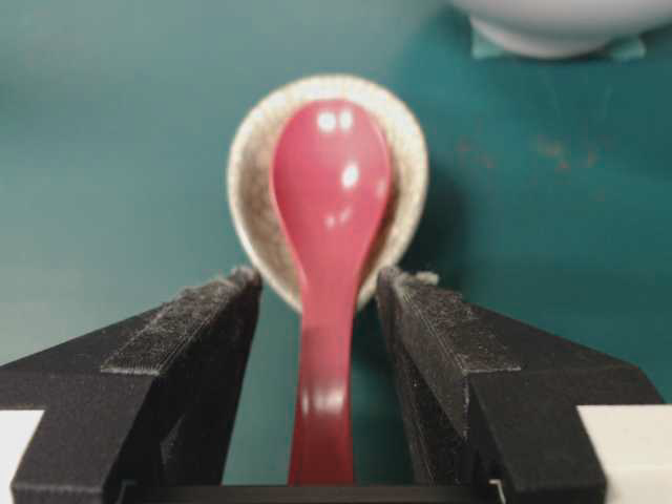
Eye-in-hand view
<question>Tell me if the point at [53, 37] is nearer to the camera than 0.7 metres. Answer yes or no.</question>
<answer>yes</answer>
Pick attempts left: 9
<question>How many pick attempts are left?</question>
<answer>9 attempts</answer>
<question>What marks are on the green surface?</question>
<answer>Faint reddish-brown marks</answer>
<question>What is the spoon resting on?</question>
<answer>The spoon is resting on a small cream-coloured dish.</answer>
<question>Distance from camera to the spoon at [327, 264]: does it exceed 0.3 metres? Answer yes or no.</question>
<answer>no</answer>
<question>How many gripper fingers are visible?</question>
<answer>There are two gripper fingers visible.</answer>
